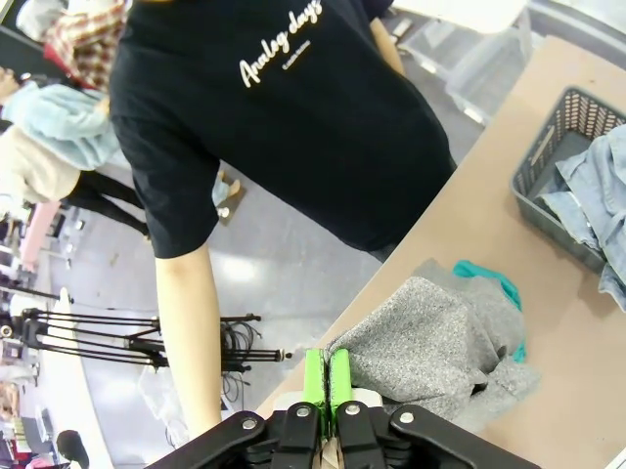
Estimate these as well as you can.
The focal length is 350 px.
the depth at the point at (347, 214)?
About 64.5 cm

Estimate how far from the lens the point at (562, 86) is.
About 52.5 cm

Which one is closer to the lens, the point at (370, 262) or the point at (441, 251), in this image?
The point at (441, 251)

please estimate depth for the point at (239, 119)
About 42.3 cm

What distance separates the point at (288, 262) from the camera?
About 193.0 cm

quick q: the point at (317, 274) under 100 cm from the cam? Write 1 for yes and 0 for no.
0

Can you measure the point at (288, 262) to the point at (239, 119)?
About 153.5 cm

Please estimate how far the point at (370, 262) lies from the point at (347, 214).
About 104.6 cm

